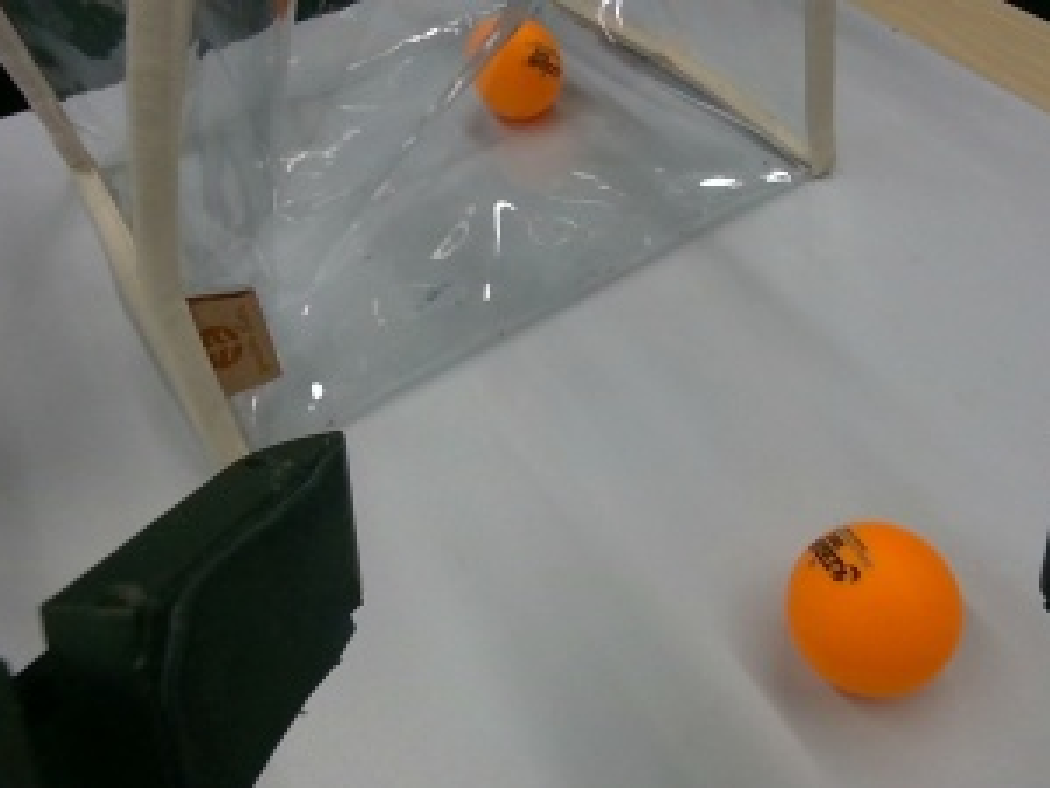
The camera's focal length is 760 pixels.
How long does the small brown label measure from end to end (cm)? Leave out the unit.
3
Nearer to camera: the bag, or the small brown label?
small brown label
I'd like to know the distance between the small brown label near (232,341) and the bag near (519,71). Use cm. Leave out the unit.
18
